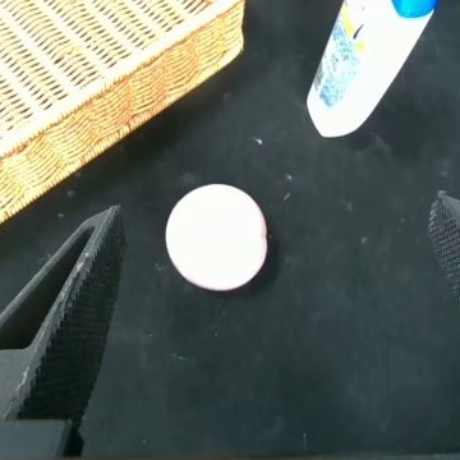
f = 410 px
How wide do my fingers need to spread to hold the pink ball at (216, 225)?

roughly 6.3 cm

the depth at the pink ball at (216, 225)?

roughly 26.0 cm

